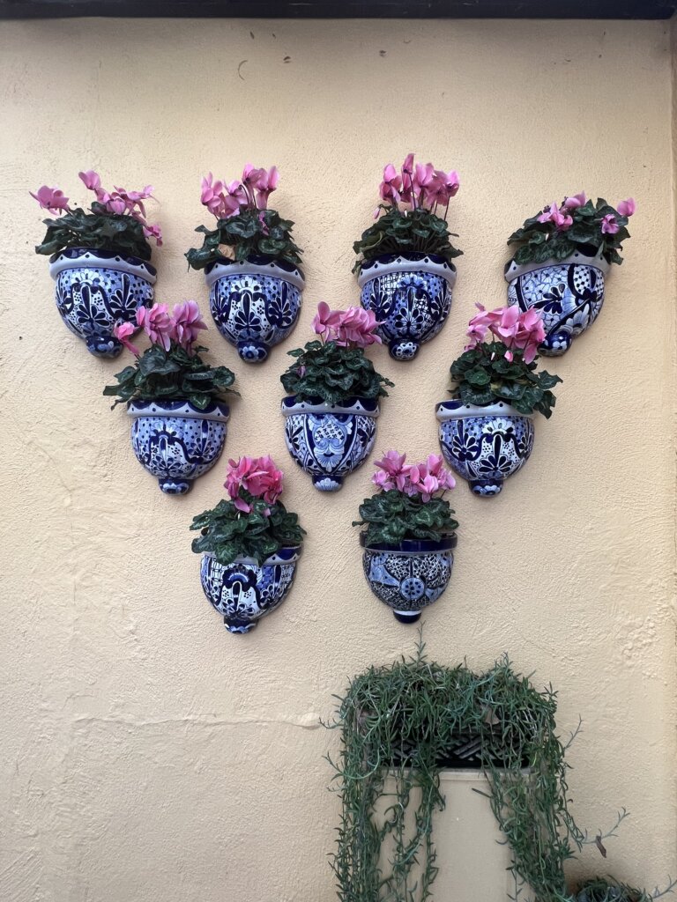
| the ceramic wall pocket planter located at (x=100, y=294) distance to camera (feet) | 4.5 |
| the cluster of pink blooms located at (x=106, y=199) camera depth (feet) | 4.6 |
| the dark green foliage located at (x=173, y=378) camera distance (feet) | 4.5 |
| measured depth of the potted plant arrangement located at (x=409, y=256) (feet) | 4.5 |
